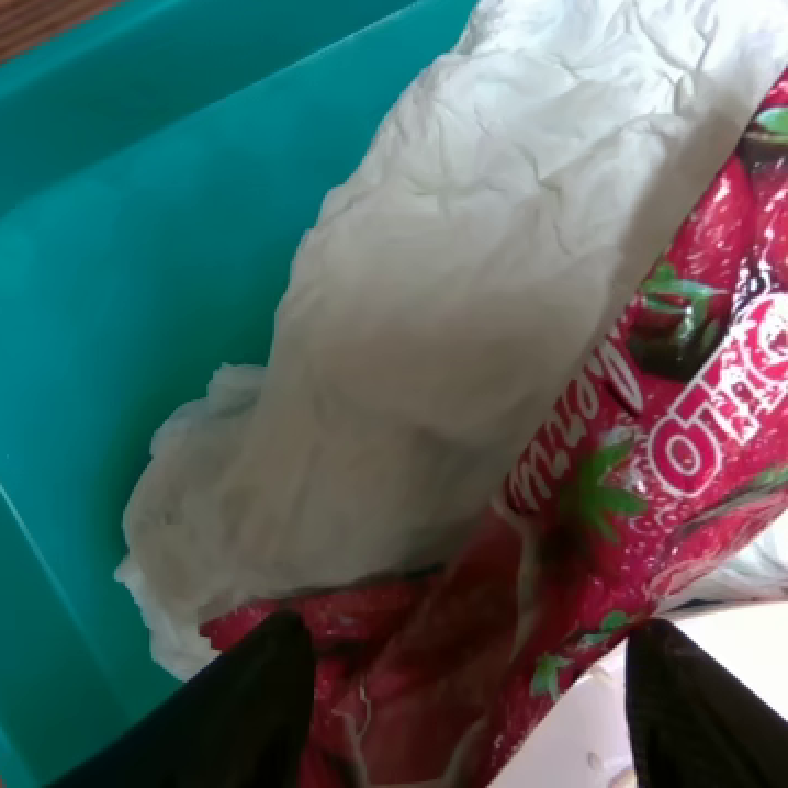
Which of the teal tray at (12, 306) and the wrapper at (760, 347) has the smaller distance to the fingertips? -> The wrapper
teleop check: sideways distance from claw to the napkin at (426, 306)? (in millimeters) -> 6 millimetres to the left
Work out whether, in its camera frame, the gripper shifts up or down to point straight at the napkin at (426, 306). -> Up
